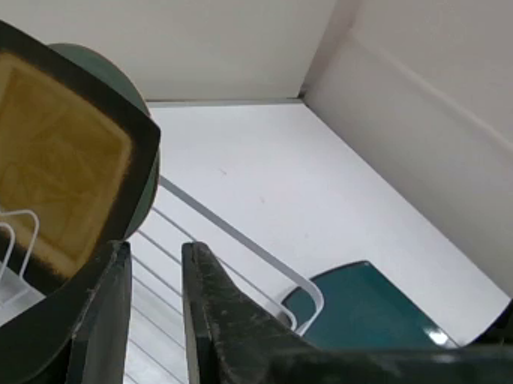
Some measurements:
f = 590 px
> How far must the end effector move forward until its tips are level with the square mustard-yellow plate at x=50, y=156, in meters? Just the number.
0.234
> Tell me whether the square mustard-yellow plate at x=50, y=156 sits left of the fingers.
yes
